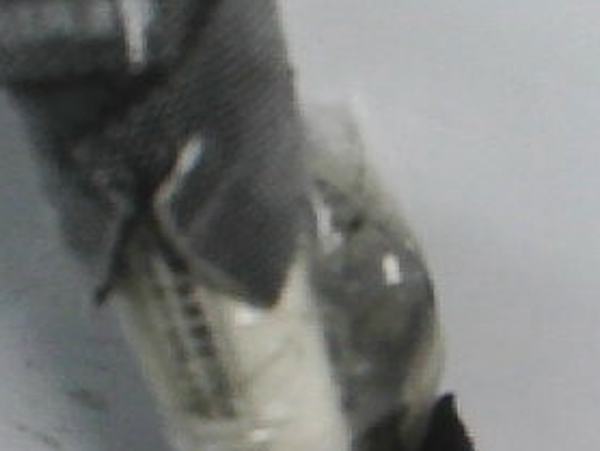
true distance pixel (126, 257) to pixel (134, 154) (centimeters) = 1
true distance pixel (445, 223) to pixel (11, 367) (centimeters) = 5
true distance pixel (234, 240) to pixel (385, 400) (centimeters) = 3
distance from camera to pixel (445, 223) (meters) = 0.11
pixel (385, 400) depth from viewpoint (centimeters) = 10
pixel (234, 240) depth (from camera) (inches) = 3
